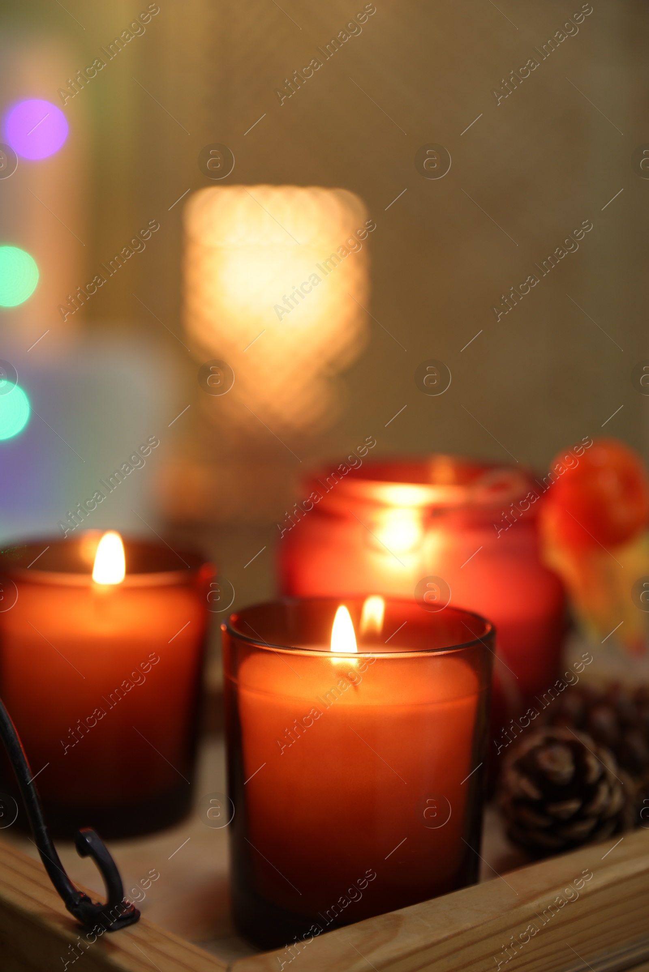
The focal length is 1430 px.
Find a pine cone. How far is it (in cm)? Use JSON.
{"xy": [562, 791], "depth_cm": 41.6}
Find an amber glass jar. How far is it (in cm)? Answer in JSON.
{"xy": [436, 552], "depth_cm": 47.7}
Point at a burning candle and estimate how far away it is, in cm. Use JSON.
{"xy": [350, 758], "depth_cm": 36.6}
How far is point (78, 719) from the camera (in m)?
0.435
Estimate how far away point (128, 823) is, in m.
0.435
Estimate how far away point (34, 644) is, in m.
0.435
